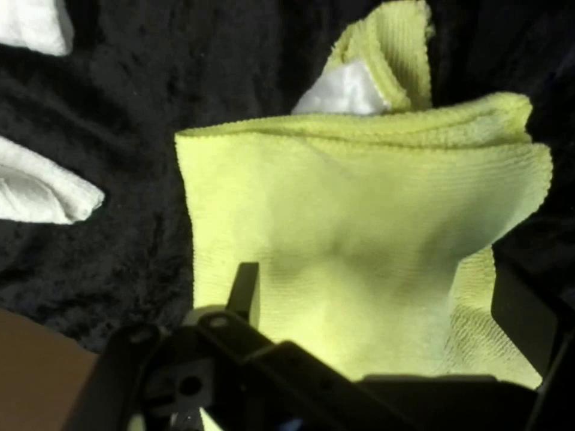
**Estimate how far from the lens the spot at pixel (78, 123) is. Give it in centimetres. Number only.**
19.2

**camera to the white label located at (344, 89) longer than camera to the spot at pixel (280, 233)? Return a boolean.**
False

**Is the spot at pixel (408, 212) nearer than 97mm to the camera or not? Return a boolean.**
False

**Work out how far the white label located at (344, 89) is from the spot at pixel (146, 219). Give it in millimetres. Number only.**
121

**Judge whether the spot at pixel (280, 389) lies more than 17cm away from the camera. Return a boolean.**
False

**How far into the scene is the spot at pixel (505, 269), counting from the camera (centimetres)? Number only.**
15.1

